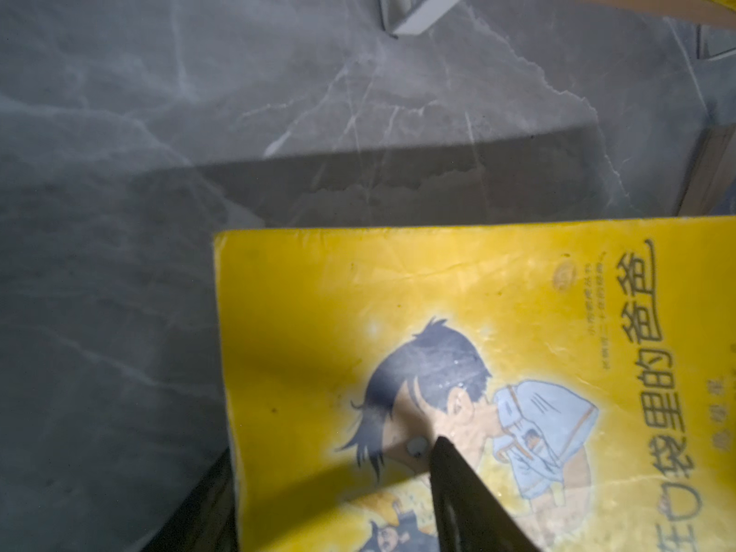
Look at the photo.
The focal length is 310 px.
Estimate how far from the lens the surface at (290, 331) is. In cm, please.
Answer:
Roughly 7.6 cm from the viewpoint.
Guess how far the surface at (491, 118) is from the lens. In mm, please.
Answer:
Estimated at 139 mm.
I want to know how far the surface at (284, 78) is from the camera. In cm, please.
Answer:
The camera is 9.1 cm from the surface at (284, 78).
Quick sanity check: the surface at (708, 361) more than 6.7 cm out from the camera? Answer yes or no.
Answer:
Yes
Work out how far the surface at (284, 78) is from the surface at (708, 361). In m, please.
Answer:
Straight line: 0.173 m.
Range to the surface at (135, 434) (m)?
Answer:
That's 0.078 m.
